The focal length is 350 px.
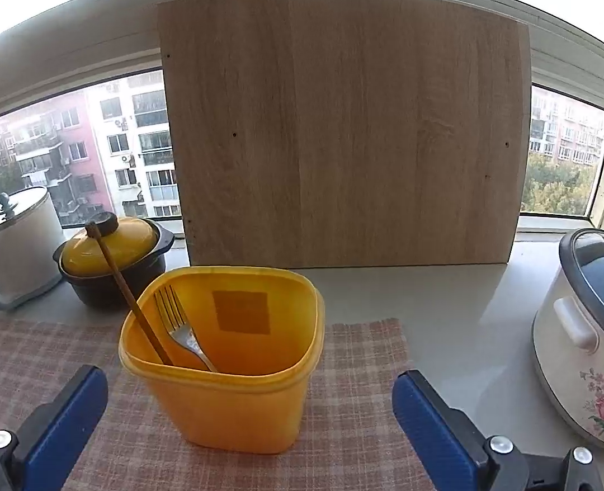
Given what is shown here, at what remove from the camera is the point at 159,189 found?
23.79 inches

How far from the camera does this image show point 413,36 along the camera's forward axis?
1.293ft

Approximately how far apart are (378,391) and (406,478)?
10.6 cm

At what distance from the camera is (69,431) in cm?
6.7

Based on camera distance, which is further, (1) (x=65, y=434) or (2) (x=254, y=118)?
(2) (x=254, y=118)

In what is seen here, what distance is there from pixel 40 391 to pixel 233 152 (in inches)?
16.12

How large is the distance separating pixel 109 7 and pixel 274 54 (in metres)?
0.267

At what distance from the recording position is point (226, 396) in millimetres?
205

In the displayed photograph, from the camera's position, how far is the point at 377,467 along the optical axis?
267mm

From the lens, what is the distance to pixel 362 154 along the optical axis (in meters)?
0.464

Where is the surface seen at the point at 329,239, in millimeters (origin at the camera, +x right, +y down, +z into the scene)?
(42, -9, 517)

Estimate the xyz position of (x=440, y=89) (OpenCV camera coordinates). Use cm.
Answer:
(20.3, -22.0, 42.7)

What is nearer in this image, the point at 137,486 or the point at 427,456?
the point at 427,456

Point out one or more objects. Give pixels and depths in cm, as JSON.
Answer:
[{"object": "brown chopstick", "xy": [127, 293], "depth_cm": 23.4}, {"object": "metal fork", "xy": [178, 327], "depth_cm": 28.6}, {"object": "yellow plastic bin", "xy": [228, 360], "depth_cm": 33.7}, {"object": "large wooden board", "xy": [345, 131], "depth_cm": 45.0}]

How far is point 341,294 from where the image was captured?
484 millimetres

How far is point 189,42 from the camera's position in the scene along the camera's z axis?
15.07 inches

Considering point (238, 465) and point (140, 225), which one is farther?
point (140, 225)

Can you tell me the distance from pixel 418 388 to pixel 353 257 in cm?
44.0
